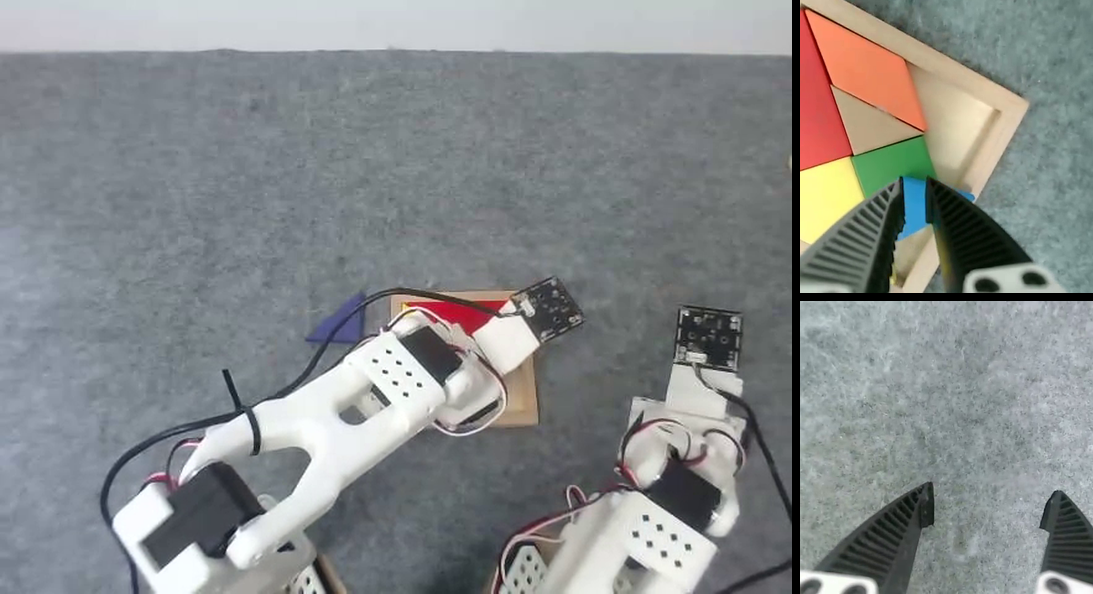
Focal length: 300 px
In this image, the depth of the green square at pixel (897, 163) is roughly 141 mm.
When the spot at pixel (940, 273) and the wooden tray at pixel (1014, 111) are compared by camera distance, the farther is the spot at pixel (940, 273).
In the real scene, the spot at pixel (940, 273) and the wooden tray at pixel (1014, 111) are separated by 91 mm, point to point.
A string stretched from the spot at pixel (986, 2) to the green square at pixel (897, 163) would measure 83 mm.
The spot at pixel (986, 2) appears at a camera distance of 137 mm.
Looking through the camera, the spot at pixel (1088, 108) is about 144 mm away.
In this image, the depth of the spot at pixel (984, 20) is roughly 138 mm.
